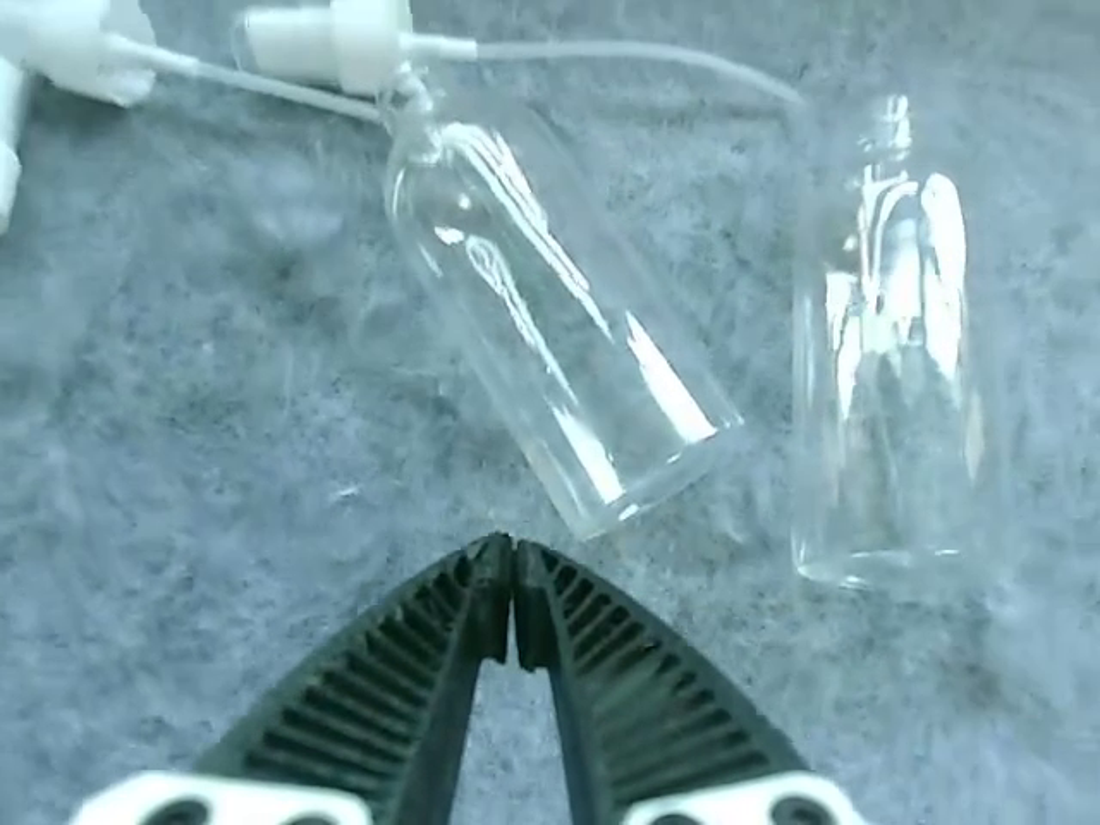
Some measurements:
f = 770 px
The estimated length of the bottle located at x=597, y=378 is 0.122 metres.
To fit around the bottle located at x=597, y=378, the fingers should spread 0.049 metres.
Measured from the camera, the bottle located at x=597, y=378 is 0.185 metres away.
